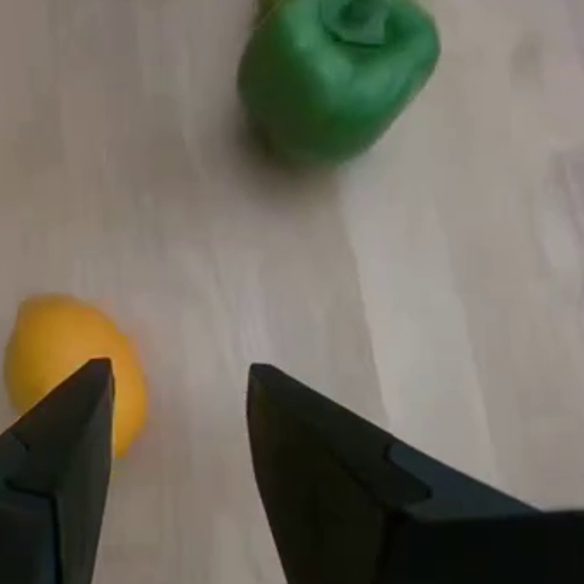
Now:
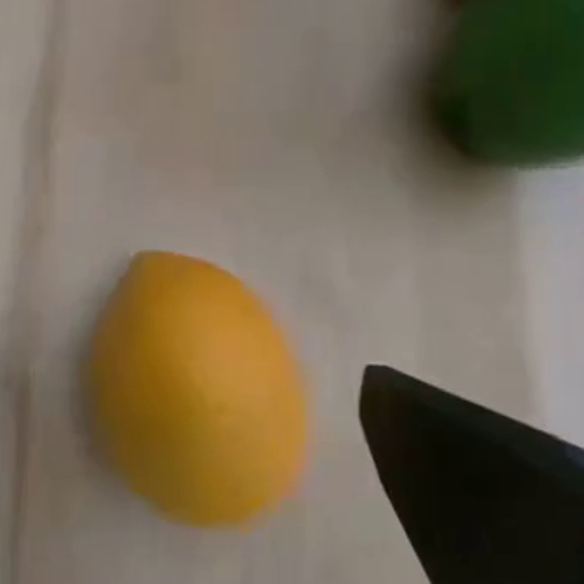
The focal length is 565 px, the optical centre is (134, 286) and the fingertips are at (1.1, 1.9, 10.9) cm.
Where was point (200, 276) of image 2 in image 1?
[64, 308]
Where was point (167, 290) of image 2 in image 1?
[43, 322]
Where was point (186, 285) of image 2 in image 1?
[55, 316]
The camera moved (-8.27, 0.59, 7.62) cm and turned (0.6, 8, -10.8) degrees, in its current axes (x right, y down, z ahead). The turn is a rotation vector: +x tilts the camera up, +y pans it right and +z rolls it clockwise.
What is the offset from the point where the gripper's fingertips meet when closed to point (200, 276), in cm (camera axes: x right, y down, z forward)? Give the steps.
Same point in image 1: (64, 308)
Lens distortion: small
With the camera's turn undone = (64, 308) rotated by (-0.6, -8, 10.8) degrees = (-21, 293)
Disparity in x = -21 - 200 = -221 px
Pixels from centre = -21 - 134 = -155 px
Depth = (focal length × move right - pixels from centre × move ahead) / disparity = (565 × (-8.27) - (-155) × 7.62) / (-221) = (-4672.55 - (-1181.1)) / (-221) = -3491.45 / (-221) = 15.8 cm
Right of the camera = (x - centre x) × depth / focal length = (200 - 134) × 15.8 / 565 = 1.8 cm
Down from the camera = (y - centre y) × depth / focal length = (276 - 286) × 15.8 / 565 = -0.3 cm
Offset = (right, down, depth) - fingertips = (1.8, -0.3, 15.8) - (1.1, 1.9, 10.9) = (0.7, -2.2, 4.9) cm
Between the fingers? no
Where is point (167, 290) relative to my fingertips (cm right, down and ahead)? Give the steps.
Same point in image 1: (43, 322)
Lens distortion: small
With the camera's turn undone = (43, 322) rotated by (-0.6, -8, 10.8) degrees = (-46, 303)
Disparity in x = -46 - 167 = -213 px
Pixels from centre = -46 - 134 = -180 px
Depth = (focal length × move right - pixels from centre × move ahead) / disparity = (565 × (-8.27) - (-180) × 7.62) / (-213) = (-4672.55 - (-1371.6)) / (-213) = -3300.95 / (-213) = 15.5 cm
Right of the camera = (x - centre x) × depth / focal length = (167 - 134) × 15.5 / 565 = 0.9 cm
Down from the camera = (y - centre y) × depth / focal length = (290 - 286) × 15.5 / 565 = 0.1 cm
Offset = (right, down, depth) - fingertips = (0.9, 0.1, 15.5) - (1.1, 1.9, 10.9) = (-0.2, -1.8, 4.6) cm
Between the fingers? no
